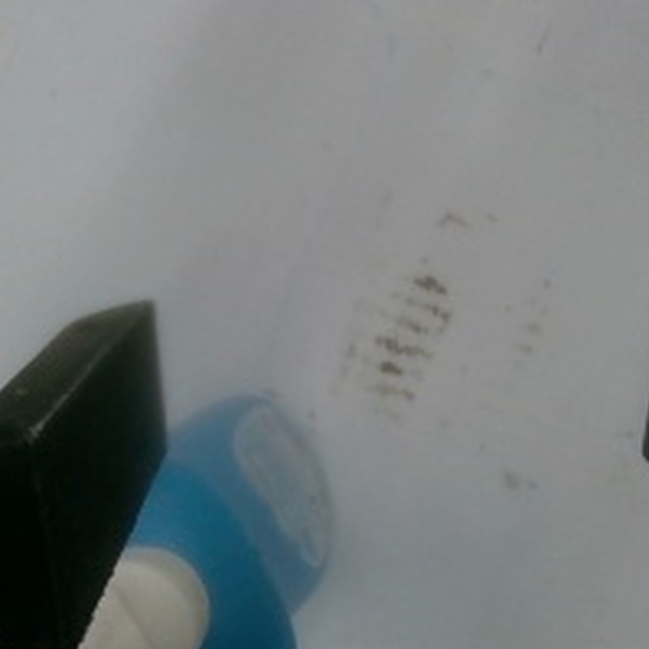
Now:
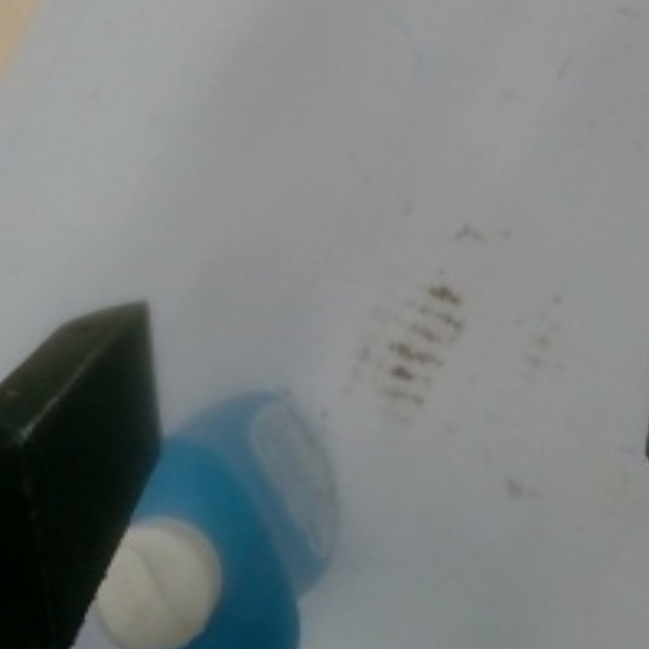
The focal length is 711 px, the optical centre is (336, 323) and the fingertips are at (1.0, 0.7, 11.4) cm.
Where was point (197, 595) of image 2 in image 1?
[183, 629]
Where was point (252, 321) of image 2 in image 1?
[233, 321]
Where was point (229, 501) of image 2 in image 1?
[213, 523]
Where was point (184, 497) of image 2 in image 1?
[165, 523]
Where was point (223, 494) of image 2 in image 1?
[207, 515]
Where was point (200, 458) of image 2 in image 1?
[182, 478]
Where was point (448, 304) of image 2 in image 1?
[435, 294]
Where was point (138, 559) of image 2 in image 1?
[117, 599]
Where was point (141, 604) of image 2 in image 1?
[123, 647]
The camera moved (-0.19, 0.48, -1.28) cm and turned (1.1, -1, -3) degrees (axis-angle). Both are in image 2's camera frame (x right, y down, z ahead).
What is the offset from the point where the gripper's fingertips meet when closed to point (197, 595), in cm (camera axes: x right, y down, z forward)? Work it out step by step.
Match in image 1: (183, 629)
Lens distortion: small
Without the rotation = (183, 629) rotated by (-1.1, 1, 3) degrees = (178, 636)
Disparity in y = 636 - 595 = 41 px
Pixels from centre = 636 - 323 = 313 px
Depth = (focal length * move down - pixels from centre * move ahead) / disparity = (711 * 0.48 - 313 * (-1.28)) / 41 = (341.28 - (-400.64)) / 41 = 741.92 / 41 = 18.1 cm
Right of the camera = (x - centre x) * depth / focal length = (197 - 336) * 18.1 / 711 = -3.5 cm
Down from the camera = (y - centre y) * depth / focal length = (595 - 323) * 18.1 / 711 = 6.9 cm
From the fingertips = (right, down, depth) - fingertips = (-3.5, 6.9, 18.1) - (1.0, 0.7, 11.4) = (-4.5, 6.2, 6.7) cm
If I closed now, would that point be between the fingertips? no
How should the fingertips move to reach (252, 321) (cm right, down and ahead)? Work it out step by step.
Match in image 1: (233, 321)
Lens distortion: small
Without the rotation = (233, 321) rotated by (-1.1, 1, 3) degrees = (246, 330)
Disparity in y = 330 - 321 = 9 px, too small to triangulate
Depth by eye: about 36.5 cm
Right of the camera = (x - centre x) * depth / focal length = (252 - 336) * 36.5 / 711 = -4.3 cm
Down from the camera = (y - centre y) * depth / focal length = (321 - 323) * 36.5 / 711 = -0.1 cm
From the fingertips = (right, down, depth) - fingertips = (-4.3, -0.1, 36.5) - (1.0, 0.7, 11.4) = (-5.3, -0.8, 25.1) cm
If I closed now, would that point be between the fingertips? no
